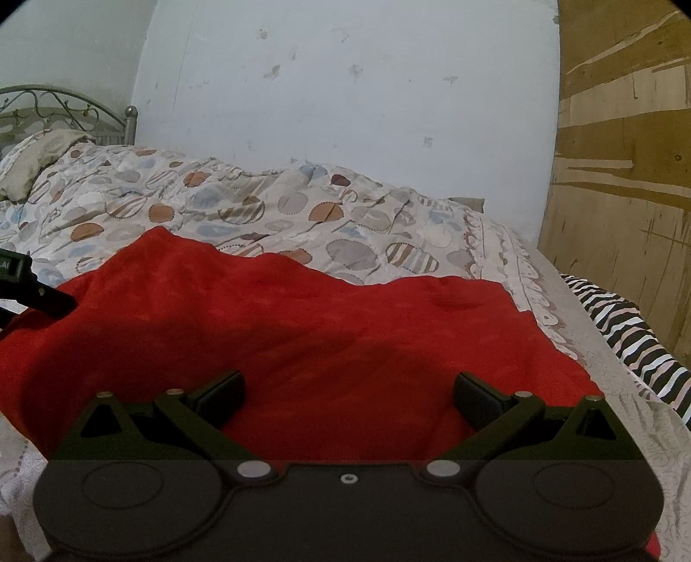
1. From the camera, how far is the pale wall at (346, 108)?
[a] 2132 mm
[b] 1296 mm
[b]
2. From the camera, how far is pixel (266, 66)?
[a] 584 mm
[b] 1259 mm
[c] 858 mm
[b]
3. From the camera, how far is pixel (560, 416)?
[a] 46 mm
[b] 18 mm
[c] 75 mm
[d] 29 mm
[c]
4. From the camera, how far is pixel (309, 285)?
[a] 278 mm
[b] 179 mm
[a]
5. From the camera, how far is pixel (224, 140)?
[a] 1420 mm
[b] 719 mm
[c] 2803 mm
[a]
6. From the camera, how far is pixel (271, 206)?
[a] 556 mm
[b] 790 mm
[a]
